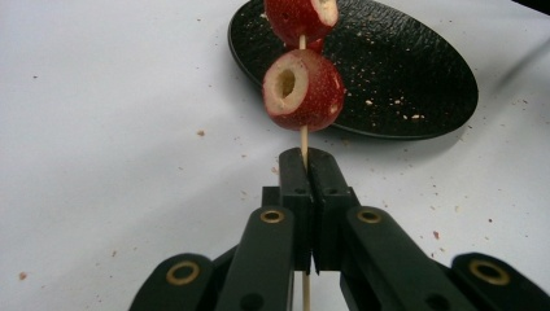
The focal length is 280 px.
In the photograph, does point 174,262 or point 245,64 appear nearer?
point 174,262

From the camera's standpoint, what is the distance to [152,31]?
24.2cm

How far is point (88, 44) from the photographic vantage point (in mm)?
219

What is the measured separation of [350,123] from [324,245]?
0.114 meters

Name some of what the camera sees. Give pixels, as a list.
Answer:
- skewer [302,139]

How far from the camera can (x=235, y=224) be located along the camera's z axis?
0.483 ft

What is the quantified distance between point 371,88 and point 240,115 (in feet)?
0.355

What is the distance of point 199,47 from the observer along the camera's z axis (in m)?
0.239

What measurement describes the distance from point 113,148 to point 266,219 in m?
0.133

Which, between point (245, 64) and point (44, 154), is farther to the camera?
point (245, 64)

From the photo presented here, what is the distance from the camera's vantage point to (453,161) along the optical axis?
7.90 inches

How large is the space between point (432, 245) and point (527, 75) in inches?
10.45

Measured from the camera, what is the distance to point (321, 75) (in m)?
0.081

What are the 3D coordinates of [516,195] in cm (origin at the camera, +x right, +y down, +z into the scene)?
(16.4, 2.7, 19.0)

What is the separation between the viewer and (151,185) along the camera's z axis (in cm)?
15.3

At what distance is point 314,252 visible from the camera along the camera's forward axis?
0.271ft

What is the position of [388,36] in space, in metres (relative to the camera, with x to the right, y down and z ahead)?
(0.112, -0.118, 0.278)
